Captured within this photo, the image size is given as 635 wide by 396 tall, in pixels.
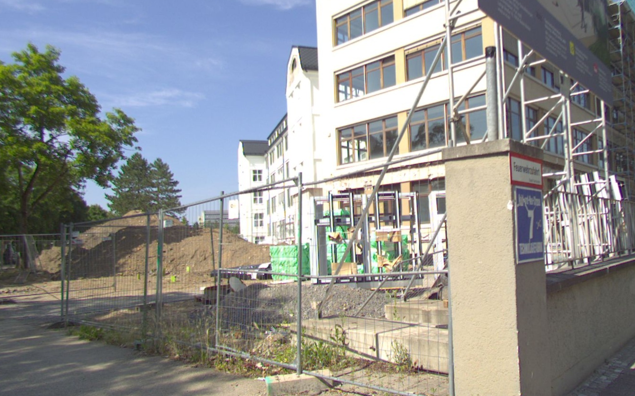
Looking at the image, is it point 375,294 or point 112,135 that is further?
point 112,135

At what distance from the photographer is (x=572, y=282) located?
3624 millimetres

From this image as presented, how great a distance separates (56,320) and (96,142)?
1519 centimetres

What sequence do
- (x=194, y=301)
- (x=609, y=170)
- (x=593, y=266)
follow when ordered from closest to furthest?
(x=593, y=266) → (x=194, y=301) → (x=609, y=170)

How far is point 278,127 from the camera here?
76076 millimetres

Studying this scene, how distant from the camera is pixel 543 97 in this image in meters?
6.16

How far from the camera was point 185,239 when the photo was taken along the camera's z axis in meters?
25.9

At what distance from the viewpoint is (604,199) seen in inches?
207

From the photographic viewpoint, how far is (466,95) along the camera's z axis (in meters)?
4.82

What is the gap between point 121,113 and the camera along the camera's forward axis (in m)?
27.6

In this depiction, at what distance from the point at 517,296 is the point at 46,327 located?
9.18 m

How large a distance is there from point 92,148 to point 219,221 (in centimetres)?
2118

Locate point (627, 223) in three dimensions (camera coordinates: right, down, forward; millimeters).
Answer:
(4125, 325, 5953)

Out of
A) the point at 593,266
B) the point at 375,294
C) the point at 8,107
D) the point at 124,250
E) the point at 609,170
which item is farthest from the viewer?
the point at 609,170

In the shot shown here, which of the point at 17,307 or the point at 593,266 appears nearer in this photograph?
the point at 593,266

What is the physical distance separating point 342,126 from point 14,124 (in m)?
18.0

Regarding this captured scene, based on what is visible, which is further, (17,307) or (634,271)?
(17,307)

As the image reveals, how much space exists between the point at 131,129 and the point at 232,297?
1988cm

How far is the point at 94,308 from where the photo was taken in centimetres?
1352

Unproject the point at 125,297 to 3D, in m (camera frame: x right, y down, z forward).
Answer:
(-6.16, 3.15, 15.88)

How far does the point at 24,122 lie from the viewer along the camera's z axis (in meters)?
23.9

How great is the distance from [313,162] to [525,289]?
37730 millimetres

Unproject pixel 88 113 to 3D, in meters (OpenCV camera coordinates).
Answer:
(-12.42, -4.46, 27.41)
